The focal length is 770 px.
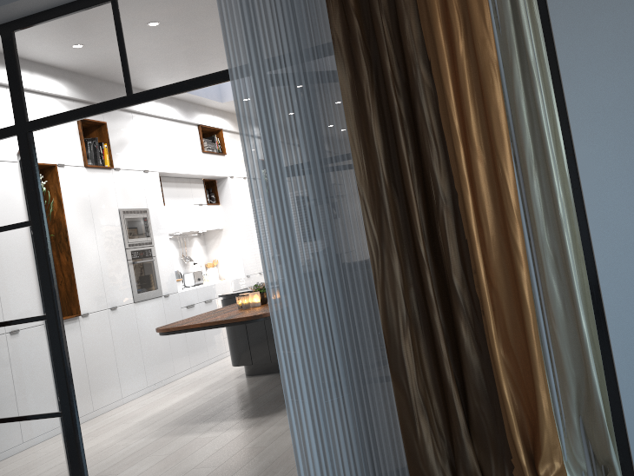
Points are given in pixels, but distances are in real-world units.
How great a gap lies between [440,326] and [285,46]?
4.50ft

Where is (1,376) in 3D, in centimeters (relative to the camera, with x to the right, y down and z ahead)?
(-174, 76, 422)

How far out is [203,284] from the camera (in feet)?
34.5

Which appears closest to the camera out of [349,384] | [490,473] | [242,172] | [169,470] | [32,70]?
[490,473]

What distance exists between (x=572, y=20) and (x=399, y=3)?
26.8 inches

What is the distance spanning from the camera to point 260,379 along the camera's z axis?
7727 millimetres

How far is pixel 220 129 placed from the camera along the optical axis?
10853mm

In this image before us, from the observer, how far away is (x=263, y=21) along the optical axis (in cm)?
337

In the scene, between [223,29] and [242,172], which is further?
[242,172]

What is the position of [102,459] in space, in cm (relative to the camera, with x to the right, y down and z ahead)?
(-152, 156, 545)

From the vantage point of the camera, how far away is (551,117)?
302 centimetres

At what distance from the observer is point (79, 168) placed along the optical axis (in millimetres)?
7540

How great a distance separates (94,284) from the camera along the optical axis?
7.47 m

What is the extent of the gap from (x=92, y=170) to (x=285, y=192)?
4867 millimetres

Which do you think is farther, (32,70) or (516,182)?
(32,70)

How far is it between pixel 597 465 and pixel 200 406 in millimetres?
4350

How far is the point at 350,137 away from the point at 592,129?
95 centimetres

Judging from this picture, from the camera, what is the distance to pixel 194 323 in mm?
5952

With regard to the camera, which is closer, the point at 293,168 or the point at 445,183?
the point at 445,183

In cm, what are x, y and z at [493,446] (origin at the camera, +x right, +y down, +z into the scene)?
(70, 82, 307)

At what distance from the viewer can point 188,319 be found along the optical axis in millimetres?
6550

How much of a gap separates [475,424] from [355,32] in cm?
165

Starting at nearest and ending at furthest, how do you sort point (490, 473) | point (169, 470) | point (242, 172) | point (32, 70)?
point (490, 473) → point (32, 70) → point (169, 470) → point (242, 172)
